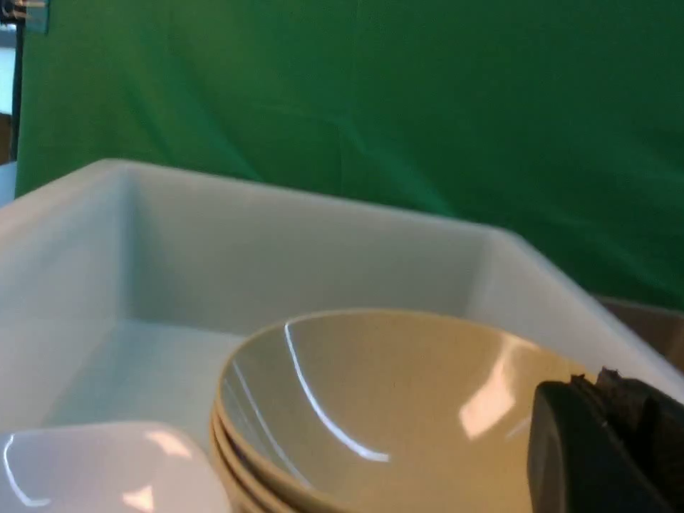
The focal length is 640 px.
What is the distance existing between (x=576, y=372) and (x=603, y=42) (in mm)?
364

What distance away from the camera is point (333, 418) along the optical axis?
39.4 centimetres

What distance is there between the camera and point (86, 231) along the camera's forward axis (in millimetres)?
506

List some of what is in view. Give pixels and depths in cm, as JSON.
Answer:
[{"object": "stacked bowls", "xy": [388, 406], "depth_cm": 41.0}]

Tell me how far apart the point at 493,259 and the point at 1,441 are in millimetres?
432

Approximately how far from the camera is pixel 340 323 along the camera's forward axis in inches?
16.92

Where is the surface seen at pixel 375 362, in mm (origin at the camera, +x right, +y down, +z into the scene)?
(22, 70, 425)

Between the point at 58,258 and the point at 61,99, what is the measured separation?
0.24m

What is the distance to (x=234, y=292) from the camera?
62.8 centimetres

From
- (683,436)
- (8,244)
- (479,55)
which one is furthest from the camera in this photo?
(479,55)

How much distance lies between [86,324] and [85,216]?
94mm

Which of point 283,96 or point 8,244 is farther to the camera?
point 283,96

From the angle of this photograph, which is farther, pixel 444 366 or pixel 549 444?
pixel 444 366

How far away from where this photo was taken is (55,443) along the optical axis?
331 millimetres

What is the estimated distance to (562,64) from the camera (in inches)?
24.23

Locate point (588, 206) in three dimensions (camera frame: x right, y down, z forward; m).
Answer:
(0.252, -0.051, 0.659)

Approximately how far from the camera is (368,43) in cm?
60.8

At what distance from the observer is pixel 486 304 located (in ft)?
1.94
